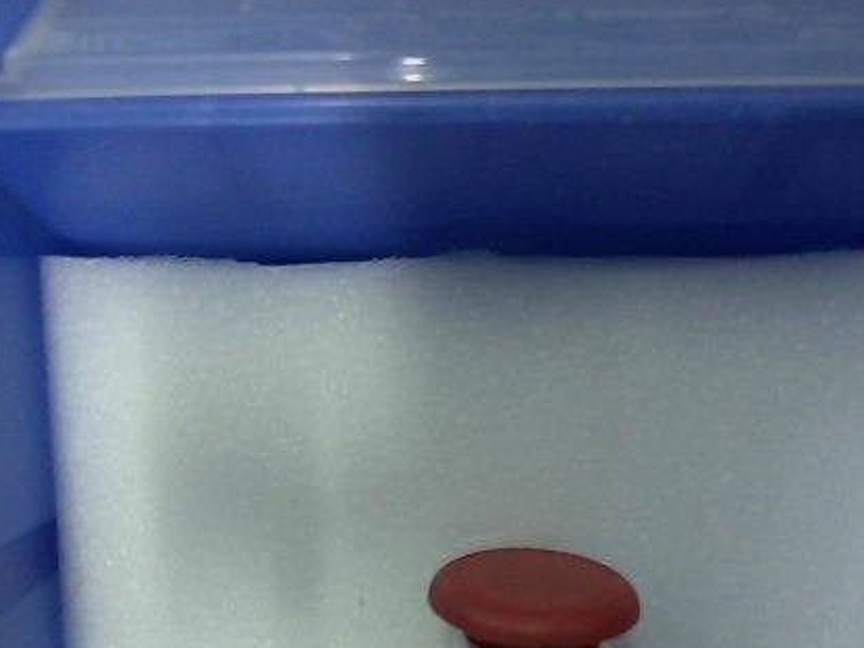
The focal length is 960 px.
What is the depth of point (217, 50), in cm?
15.5
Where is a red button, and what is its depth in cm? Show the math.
Position in the image: (528, 605)
Edges: (433, 606), (638, 606)
Size in the image = 638 − 433 = 205 px
Actual size ≈ 3.7 cm
Depth = focal length × actual size ÷ size in the image = 960 × 3.7 ÷ 205 = 17.3 cm
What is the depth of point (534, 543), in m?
0.197
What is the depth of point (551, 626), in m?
0.169
